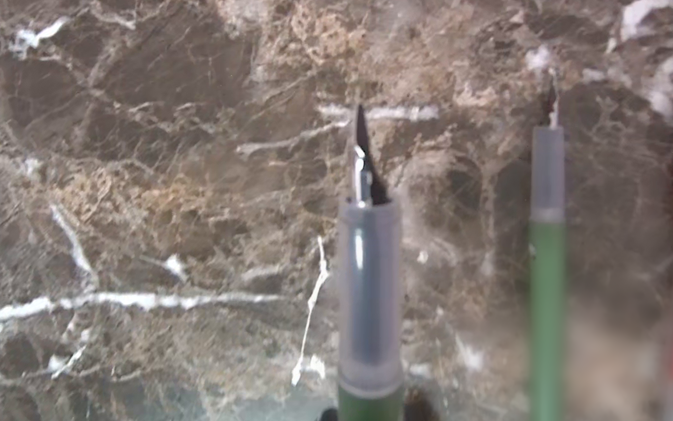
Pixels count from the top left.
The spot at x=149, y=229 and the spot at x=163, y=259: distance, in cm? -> 1.4 centimeters
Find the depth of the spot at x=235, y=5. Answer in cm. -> 17.4 centimeters
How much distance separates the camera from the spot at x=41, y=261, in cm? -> 20.7 centimeters
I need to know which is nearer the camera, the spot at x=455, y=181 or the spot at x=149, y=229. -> The spot at x=455, y=181
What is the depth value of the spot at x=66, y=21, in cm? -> 19.4 centimeters
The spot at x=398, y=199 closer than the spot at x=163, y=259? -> Yes
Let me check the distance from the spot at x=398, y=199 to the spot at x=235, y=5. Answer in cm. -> 10.1 centimeters
